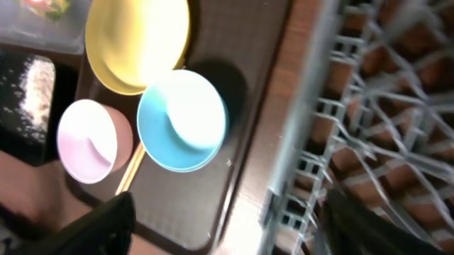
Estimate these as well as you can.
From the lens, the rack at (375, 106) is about 22.4 centimetres away.
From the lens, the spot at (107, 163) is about 37.1 centimetres away.
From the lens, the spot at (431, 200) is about 21.7 centimetres away.
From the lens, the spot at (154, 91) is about 29.0 centimetres away.
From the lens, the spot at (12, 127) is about 46.3 centimetres away.
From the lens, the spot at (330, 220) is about 8.8 centimetres away.
